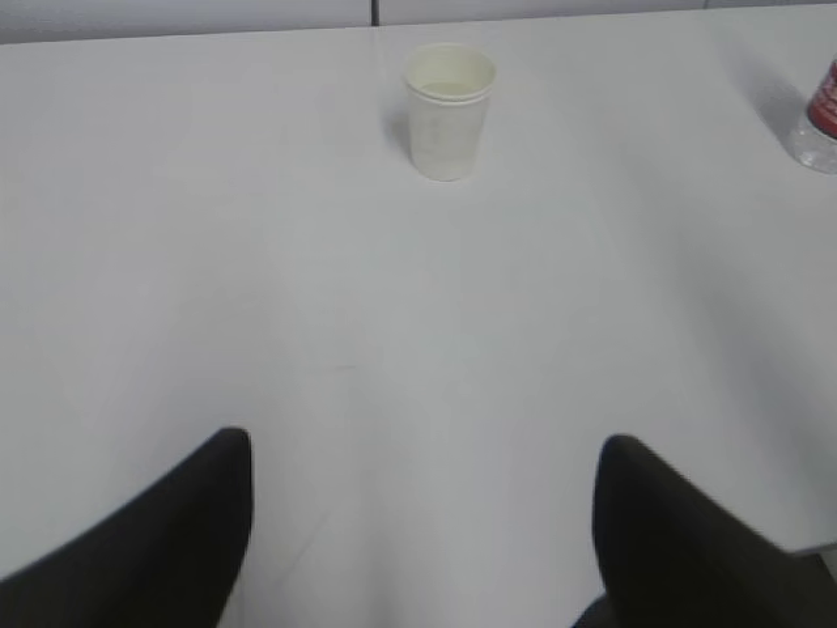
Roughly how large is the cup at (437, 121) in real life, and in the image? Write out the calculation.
True size ≈ 10.1 cm
Edge pixels: (425, 176), (456, 45)
Size in the image = √((456 - 425)² + (176 - 45)²) = 135 px
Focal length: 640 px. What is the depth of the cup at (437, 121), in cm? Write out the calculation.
Distance from the camera = focal length · true size / size in the image = 640 · 10.1 / 135 = 47.9 cm
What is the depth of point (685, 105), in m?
0.599
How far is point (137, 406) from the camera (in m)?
0.379
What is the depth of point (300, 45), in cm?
63.4
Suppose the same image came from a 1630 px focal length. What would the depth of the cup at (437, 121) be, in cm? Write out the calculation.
Distance from the camera = focal length · true size / size in the image = 1630 · 10.1 / 135 = 121.9 cm
